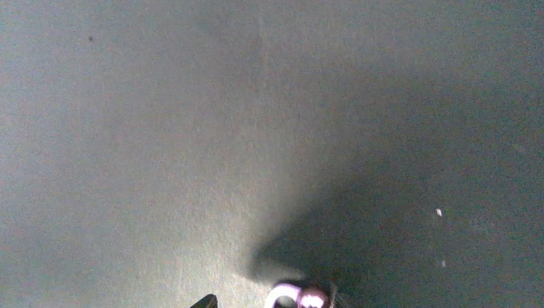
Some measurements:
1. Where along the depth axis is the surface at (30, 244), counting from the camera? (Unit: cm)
Seen from the camera, the surface at (30, 244) lies at a depth of 17.7cm.
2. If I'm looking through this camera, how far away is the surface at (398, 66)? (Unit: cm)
The estimated depth of the surface at (398, 66) from the camera is 10.0cm.
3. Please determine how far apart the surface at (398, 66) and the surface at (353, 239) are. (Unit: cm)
Taking depth into account, the surface at (398, 66) and the surface at (353, 239) are 6.7cm apart.
